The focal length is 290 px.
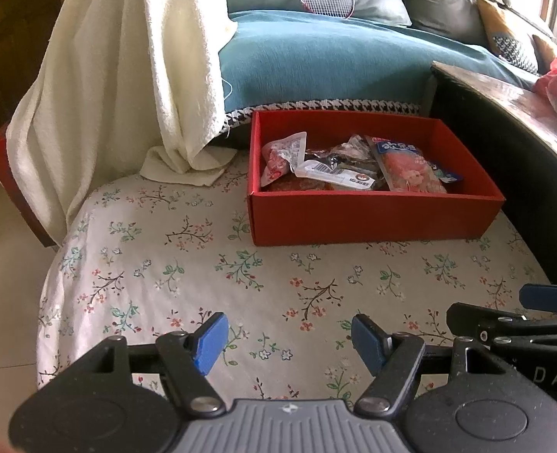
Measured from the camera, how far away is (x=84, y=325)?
225 mm

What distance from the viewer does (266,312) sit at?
24.6 centimetres

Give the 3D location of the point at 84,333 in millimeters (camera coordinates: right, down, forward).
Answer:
(-190, 98, 220)

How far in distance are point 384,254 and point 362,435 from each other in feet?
0.855

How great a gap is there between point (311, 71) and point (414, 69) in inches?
7.29

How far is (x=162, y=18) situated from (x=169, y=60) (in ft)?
0.187

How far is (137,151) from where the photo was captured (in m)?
0.375

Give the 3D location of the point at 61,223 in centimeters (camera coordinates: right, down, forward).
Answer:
(-37.1, -1.5, 39.1)

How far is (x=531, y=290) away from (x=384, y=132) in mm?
309

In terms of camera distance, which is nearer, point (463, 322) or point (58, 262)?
point (463, 322)

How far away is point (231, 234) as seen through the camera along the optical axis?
30.7 centimetres

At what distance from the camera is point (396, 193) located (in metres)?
0.249

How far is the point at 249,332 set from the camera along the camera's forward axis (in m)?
0.233

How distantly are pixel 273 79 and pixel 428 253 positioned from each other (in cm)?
28.9

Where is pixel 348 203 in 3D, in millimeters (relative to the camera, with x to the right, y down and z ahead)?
(63, -21, 255)

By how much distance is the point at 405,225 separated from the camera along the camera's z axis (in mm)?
280

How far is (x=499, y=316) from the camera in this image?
0.307 feet

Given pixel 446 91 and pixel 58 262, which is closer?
pixel 58 262

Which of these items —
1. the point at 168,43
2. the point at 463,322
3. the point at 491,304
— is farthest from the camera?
the point at 168,43

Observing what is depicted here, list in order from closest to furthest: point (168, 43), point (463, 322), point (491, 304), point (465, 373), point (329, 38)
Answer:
point (465, 373) → point (463, 322) → point (491, 304) → point (168, 43) → point (329, 38)

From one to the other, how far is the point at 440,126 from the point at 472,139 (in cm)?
5.7

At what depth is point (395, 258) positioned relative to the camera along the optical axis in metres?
0.285

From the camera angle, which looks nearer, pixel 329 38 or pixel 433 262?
pixel 433 262
